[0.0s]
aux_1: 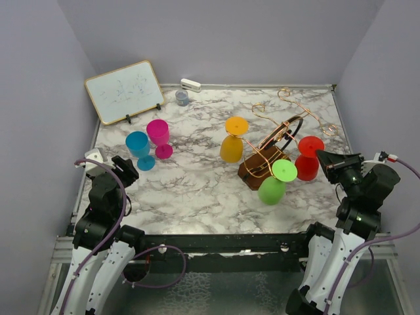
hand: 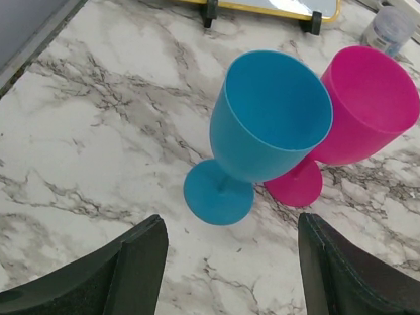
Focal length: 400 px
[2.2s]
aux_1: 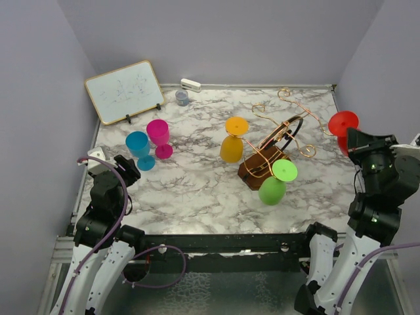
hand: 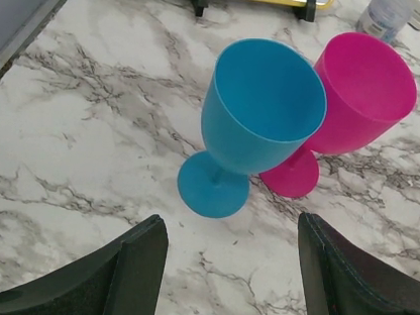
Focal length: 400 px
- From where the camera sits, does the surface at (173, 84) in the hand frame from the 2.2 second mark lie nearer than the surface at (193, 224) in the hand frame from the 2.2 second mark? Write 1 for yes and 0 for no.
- 0
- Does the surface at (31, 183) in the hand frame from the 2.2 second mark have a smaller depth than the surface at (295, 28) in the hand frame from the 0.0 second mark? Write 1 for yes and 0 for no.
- 1
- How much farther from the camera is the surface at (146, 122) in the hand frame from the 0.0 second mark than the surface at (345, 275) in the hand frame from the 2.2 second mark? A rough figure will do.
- 348 mm
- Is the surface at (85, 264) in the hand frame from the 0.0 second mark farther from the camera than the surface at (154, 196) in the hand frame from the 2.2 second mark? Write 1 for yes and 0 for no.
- 0
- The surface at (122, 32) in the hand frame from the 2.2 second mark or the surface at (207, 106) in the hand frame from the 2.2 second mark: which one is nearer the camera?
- The surface at (207, 106) in the hand frame from the 2.2 second mark
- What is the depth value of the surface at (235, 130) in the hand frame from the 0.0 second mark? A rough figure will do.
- About 261 mm
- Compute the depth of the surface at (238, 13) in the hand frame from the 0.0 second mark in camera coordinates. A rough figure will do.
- About 542 mm
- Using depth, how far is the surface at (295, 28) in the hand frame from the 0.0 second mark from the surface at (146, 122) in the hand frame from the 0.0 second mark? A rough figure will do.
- About 269 mm
